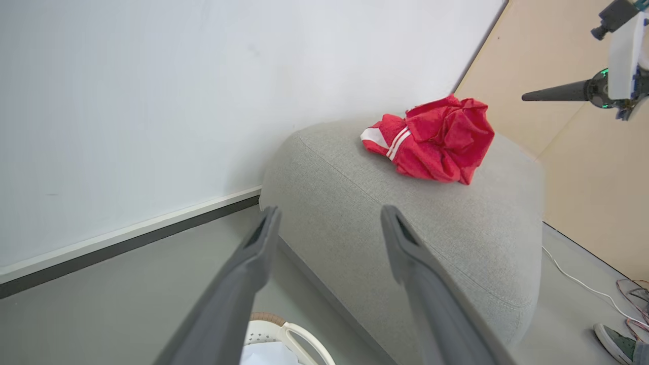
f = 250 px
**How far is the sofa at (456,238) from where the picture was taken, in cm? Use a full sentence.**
From the lens, the sofa at (456,238) is about 38.9 cm away.

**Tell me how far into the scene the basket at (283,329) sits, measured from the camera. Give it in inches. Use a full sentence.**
The distance between the lens and the basket at (283,329) is 15.4 in.

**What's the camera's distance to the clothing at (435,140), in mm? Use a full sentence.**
From the lens, the clothing at (435,140) is about 426 mm away.

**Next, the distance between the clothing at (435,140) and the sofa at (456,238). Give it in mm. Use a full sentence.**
The actual distance between the clothing at (435,140) and the sofa at (456,238) is close to 169 mm.

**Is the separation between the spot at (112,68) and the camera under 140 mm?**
no

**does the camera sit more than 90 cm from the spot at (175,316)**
no

